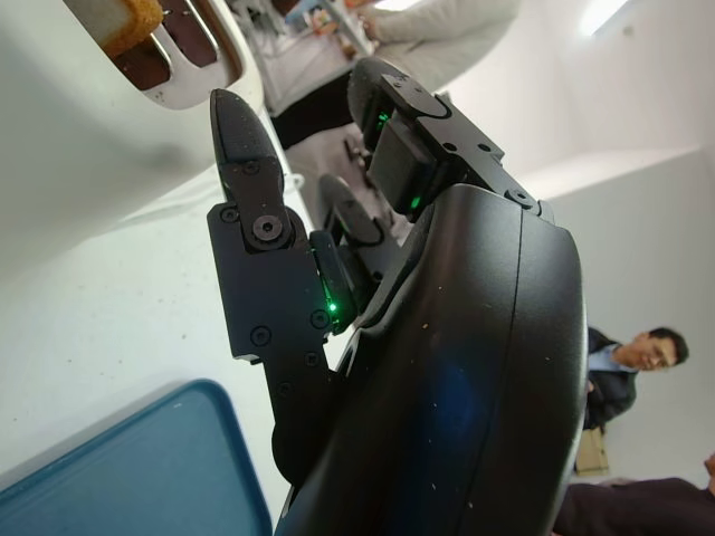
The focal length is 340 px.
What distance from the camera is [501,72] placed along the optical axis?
10.547 ft

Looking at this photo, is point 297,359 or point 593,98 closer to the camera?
point 297,359

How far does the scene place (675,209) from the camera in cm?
254.7

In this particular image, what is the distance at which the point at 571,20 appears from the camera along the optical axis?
9.630 ft

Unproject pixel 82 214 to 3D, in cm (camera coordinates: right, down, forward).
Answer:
(-8.9, -1.6, 11.2)

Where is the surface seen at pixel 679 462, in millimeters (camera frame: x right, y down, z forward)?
(2758, 1655, 2640)

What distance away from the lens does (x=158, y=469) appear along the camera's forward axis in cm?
22.3

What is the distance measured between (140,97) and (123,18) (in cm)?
2.8

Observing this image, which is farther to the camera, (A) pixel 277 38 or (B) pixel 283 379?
(A) pixel 277 38

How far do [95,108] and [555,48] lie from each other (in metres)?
4.21

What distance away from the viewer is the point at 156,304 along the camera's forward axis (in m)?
0.26

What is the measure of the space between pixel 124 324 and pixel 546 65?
4083 mm

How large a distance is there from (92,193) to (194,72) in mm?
64

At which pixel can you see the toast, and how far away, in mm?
[112, 19], 95 mm

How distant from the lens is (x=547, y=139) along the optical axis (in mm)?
3263

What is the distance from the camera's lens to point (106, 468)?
196mm

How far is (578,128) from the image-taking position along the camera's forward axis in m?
3.25

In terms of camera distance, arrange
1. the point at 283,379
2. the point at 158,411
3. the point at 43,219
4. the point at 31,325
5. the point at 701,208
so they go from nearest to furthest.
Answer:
the point at 283,379
the point at 43,219
the point at 31,325
the point at 158,411
the point at 701,208
